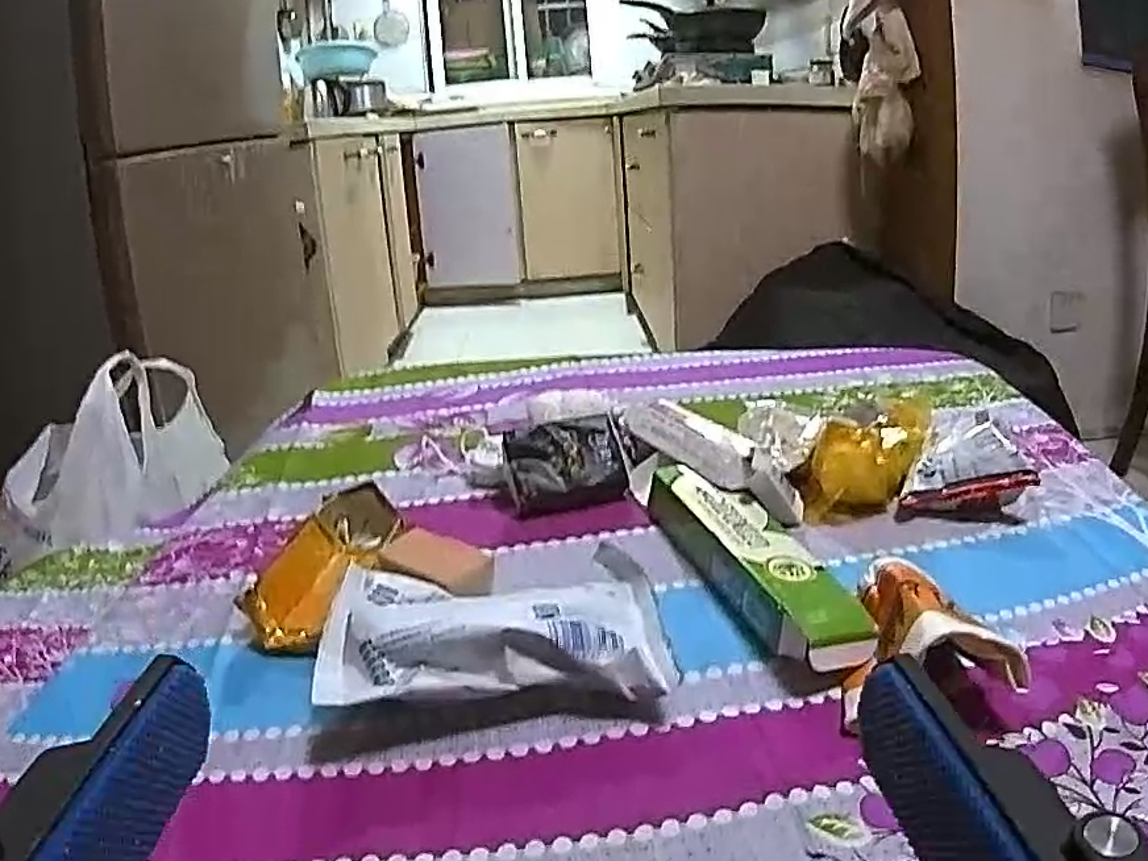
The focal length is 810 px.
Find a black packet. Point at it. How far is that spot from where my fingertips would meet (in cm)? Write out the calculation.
Where the fingertips would meet: pixel (532, 639), depth ≈ 13.1 cm
Black packet: pixel (570, 464), depth ≈ 44.0 cm
Forward = object depth - fingertip depth = 44.0 - 13.1 = 30.9 cm
Right of the fingertips ≈ 2.0 cm
Down from the fingertips ≈ -1.6 cm
Straight-line distance = sqrt(forward^2 + right^2 + down^2) = sqrt(30.9^2 + 2.0^2 + (-1.6)^2) = 31.0 cm
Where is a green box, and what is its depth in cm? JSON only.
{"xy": [752, 575], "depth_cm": 32.2}
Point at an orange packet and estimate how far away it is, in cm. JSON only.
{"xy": [307, 589], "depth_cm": 35.7}
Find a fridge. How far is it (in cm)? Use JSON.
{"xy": [169, 30], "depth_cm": 92.3}
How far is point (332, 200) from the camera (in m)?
1.891
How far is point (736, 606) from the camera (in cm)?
33.5
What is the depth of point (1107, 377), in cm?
158.0
